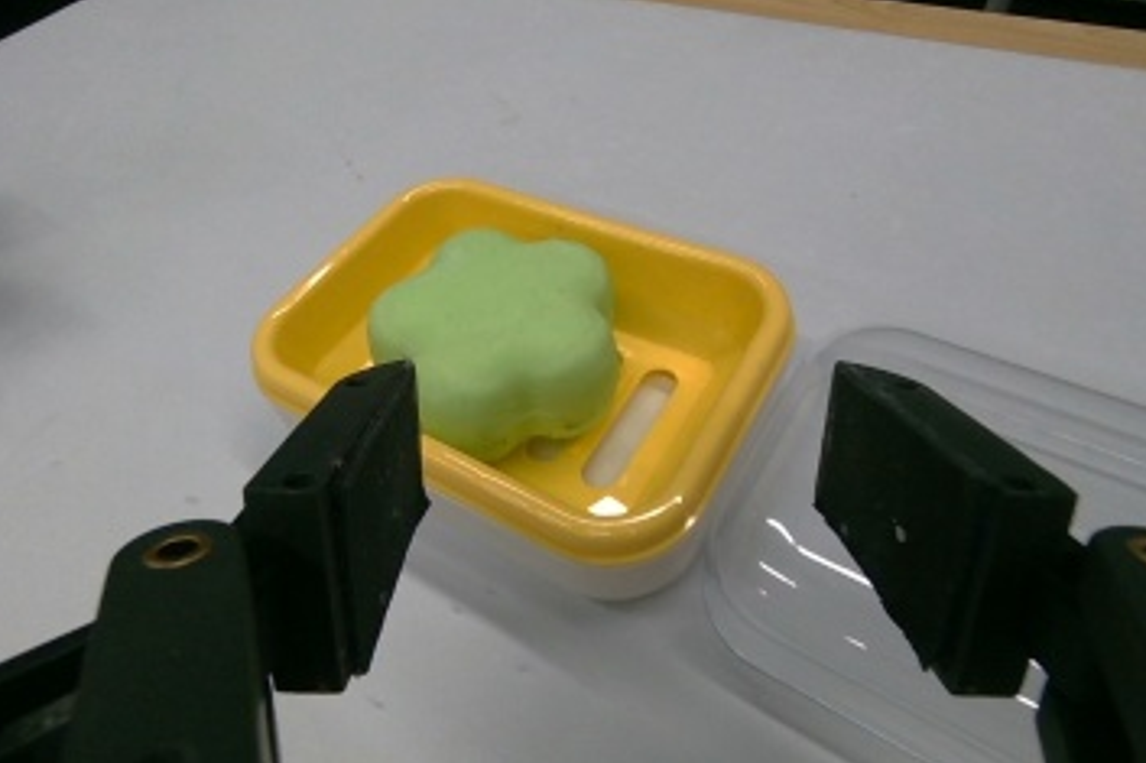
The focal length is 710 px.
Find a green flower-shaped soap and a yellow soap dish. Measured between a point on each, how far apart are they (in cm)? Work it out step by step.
Green flower-shaped soap: at (498, 319), depth ≈ 16.8 cm
Yellow soap dish: at (602, 495), depth ≈ 17.8 cm
Gap across the image ≈ 5.0 cm
Depth gap = 17.8 − 16.8 = 1.0 cm
Distance = √(gap across the image² + depth gap²) = √(5.0² + 1.0²) = 5.1 cm
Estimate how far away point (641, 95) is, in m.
0.309
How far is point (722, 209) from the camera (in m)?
0.255
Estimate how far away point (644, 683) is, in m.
0.157
